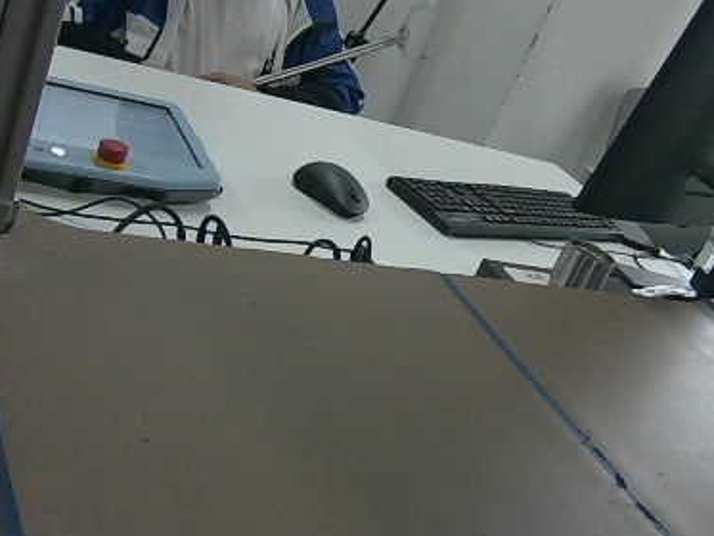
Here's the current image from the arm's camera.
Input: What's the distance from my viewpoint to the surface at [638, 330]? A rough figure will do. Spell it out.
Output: Thirty-four inches
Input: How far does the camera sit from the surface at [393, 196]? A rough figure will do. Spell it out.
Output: Forty-nine inches
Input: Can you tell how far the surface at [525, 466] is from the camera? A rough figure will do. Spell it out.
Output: Twenty-three inches
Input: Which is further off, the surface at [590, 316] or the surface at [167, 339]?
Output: The surface at [590, 316]
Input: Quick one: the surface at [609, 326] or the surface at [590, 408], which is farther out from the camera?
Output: The surface at [609, 326]
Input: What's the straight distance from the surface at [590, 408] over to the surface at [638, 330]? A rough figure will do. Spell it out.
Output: Nine inches
